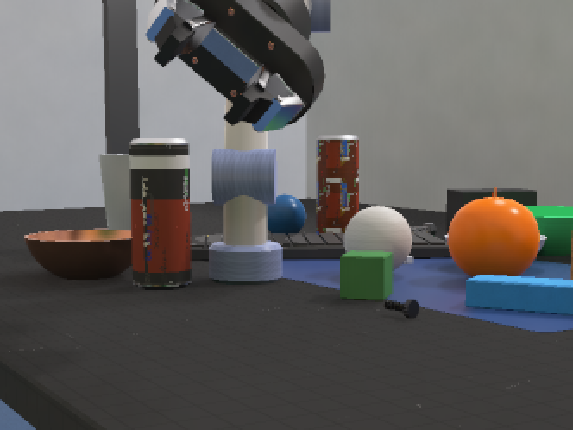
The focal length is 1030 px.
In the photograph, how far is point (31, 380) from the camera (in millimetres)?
591

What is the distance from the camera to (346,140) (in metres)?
1.281

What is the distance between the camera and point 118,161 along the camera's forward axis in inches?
46.59

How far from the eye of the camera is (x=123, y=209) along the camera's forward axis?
119.3 centimetres

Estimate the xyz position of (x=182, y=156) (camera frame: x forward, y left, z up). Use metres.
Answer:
(0.915, 0.092, 0.052)

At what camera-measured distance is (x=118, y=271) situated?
3.247 ft

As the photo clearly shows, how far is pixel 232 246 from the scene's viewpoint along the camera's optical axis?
95.4 cm

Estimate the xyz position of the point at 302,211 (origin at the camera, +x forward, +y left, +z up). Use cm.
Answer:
(135.1, -2.1, 0.4)

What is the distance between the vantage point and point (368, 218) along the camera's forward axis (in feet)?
3.241

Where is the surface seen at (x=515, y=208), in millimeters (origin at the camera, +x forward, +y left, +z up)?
(940, -208, 6)

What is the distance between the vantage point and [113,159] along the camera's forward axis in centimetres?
118.5

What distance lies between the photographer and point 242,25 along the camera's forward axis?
2.238 feet
